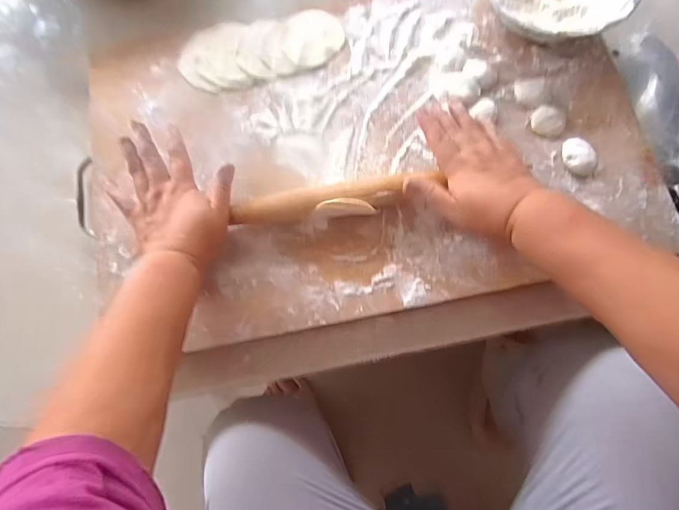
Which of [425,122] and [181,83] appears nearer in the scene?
[425,122]

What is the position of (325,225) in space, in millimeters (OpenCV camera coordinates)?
(-13, -29, 429)

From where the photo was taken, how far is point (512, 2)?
44.5 cm

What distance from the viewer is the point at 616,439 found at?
379 millimetres

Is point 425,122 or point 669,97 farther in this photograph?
point 669,97

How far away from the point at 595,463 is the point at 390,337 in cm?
21.7

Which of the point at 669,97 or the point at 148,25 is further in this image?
the point at 148,25

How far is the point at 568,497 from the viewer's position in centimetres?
40.9

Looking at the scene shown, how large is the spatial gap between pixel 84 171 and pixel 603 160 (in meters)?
0.542

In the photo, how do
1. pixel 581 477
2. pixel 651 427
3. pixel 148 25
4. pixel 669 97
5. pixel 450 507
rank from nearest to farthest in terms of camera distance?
pixel 651 427
pixel 581 477
pixel 669 97
pixel 148 25
pixel 450 507

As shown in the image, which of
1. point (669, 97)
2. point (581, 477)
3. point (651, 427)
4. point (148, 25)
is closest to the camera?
point (651, 427)

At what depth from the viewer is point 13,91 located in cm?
51.0

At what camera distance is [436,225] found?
0.418 meters

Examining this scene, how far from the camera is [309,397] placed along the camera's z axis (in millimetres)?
819

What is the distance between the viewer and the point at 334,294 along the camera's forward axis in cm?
41.0

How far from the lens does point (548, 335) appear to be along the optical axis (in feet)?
2.399

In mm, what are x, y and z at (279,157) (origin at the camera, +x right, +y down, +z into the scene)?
(-62, -102, 447)

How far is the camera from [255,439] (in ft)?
1.389

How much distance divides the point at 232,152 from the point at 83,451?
29.6 cm

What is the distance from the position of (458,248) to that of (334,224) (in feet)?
0.402

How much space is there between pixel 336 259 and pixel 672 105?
0.402 meters

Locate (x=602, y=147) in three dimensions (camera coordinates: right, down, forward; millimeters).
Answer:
(267, -110, 424)

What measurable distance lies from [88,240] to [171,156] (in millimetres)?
138
